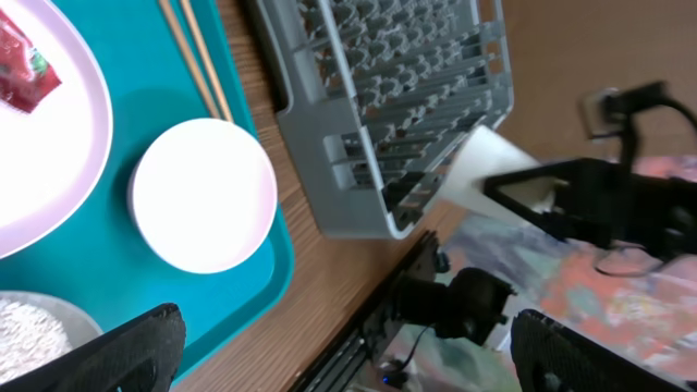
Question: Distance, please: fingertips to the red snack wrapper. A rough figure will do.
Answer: 25 cm

